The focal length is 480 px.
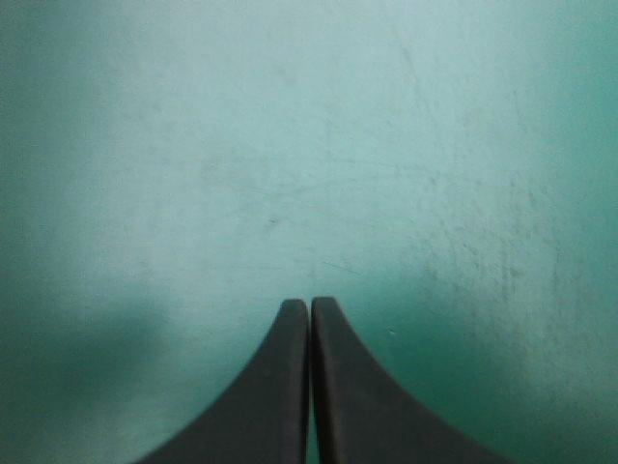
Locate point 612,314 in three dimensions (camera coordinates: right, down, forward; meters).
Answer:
(0.237, 0.082, 0.371)

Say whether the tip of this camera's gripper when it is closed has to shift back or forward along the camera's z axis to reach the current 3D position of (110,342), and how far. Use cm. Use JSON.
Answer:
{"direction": "forward", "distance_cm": 7.9}

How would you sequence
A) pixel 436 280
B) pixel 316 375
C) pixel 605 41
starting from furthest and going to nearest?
pixel 605 41 → pixel 436 280 → pixel 316 375

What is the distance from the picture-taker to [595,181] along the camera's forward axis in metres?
0.388

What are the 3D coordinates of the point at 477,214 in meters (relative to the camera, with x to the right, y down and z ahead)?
(0.114, 0.004, 0.318)

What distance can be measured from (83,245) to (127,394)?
6.5 centimetres

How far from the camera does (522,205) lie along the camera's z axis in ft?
1.119

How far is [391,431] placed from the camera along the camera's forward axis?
0.213ft

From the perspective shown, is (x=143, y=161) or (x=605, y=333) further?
(x=605, y=333)

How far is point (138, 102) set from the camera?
0.732ft

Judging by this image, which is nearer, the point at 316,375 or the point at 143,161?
the point at 316,375

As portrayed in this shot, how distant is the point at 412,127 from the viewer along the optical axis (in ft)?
0.995

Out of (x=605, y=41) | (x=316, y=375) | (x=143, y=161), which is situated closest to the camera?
(x=316, y=375)

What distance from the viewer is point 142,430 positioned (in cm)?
19.9

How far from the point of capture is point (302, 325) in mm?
100

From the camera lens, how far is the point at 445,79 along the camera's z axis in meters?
0.325

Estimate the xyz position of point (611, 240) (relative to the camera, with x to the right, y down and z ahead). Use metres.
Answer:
(0.245, 0.026, 0.386)

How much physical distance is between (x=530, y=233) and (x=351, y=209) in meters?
0.152

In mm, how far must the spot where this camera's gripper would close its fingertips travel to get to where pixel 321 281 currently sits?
132

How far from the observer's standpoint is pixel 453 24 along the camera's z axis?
1.109ft

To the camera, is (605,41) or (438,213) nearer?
(438,213)

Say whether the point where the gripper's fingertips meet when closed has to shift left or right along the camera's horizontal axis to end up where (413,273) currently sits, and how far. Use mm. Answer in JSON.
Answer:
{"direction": "right", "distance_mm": 63}

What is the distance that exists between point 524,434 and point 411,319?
4.48 inches

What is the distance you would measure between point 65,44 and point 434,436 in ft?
0.716

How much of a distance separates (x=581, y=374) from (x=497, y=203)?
13.8 centimetres

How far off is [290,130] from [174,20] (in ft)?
0.259

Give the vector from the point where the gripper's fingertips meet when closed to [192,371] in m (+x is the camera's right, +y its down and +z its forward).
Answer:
(-0.051, 0.041, 0.093)
